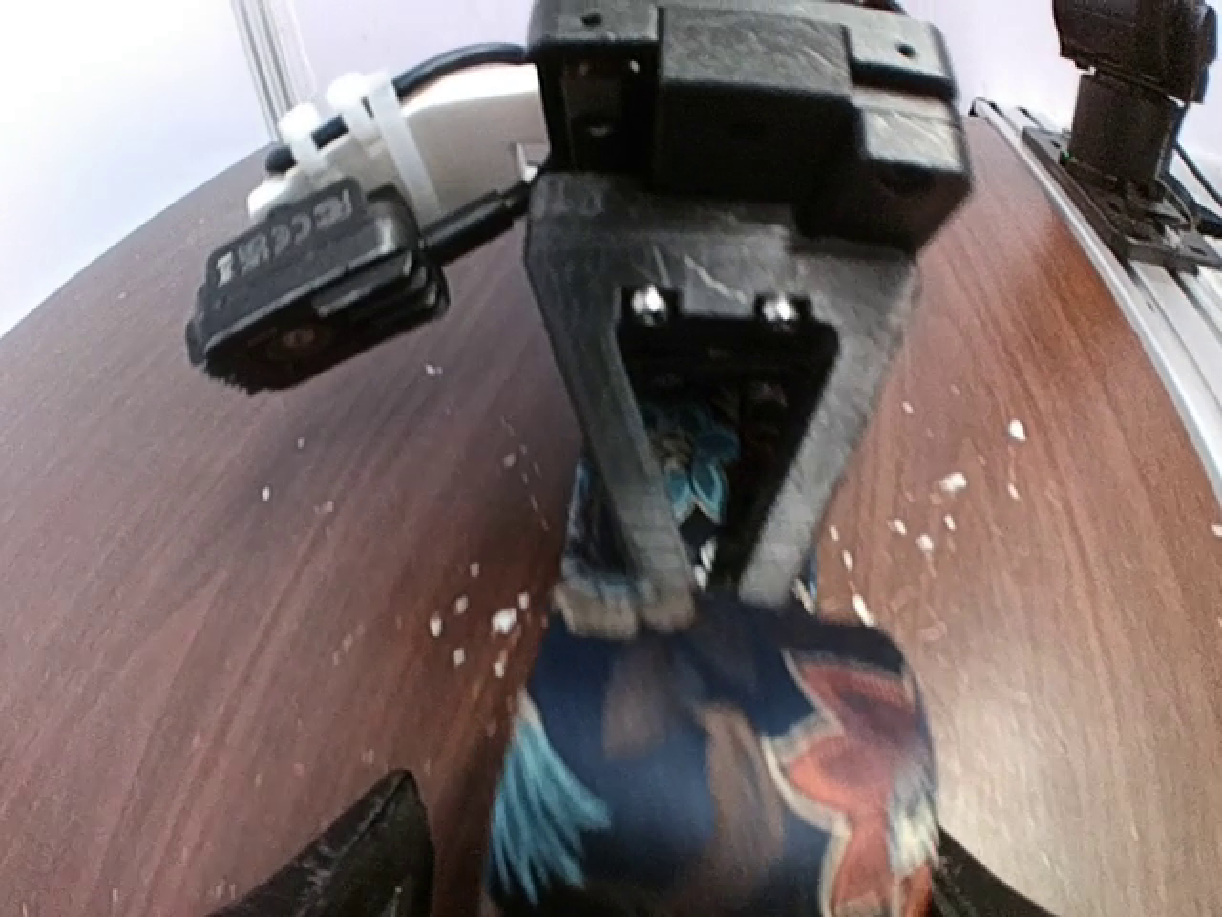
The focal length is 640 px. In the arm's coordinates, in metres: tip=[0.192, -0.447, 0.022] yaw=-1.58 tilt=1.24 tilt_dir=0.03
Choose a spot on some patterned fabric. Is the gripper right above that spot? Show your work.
Patterned fabric: at (732, 765)
Where the gripper would land: (633, 810)
Offset right in the picture ≈ 0.013 m
Offset up in the picture ≈ -0.010 m, ignoring height (the point only appears above the landing spot because of the viewpoint)
Picture right, in the arm's axes = (cos(yaw), sin(yaw)) = (cos(-1.58), sin(-1.58)) = (-0.009, -1.000)
Picture up, in the arm's axes = (-sin(yaw), cos(yaw)) = (1.000, -0.009)
Move = offset right × picture right + offset up × picture up = 0.013 × (-0.009, -1.000) + (-0.010) × (1.000, -0.009) = (-0.010, -0.013) m
Target = tip + move = (0.192, -0.447) + (-0.010, -0.013) = (0.182, -0.460) m
Distance to move = √((-0.010)² + (-0.013)²) = 0.016 m
Lined up (within 0.02 m)? 0.016 < 0.02, so yes
